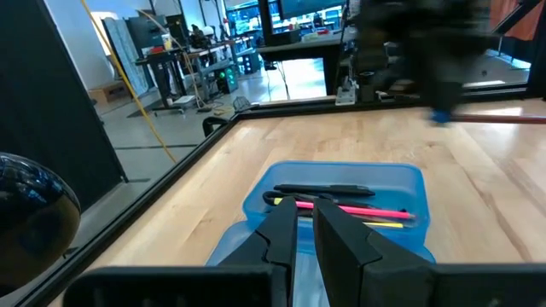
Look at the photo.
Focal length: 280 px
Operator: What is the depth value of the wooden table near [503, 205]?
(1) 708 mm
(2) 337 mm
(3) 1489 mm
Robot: 2
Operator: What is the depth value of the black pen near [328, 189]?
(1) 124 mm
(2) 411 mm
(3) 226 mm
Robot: 2
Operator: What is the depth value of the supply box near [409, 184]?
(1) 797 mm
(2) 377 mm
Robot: 2
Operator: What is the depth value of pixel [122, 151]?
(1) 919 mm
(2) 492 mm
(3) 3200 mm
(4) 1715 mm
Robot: 3
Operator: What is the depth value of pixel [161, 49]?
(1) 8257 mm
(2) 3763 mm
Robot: 2
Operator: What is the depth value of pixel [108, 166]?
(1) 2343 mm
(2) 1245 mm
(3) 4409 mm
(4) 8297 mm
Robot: 1
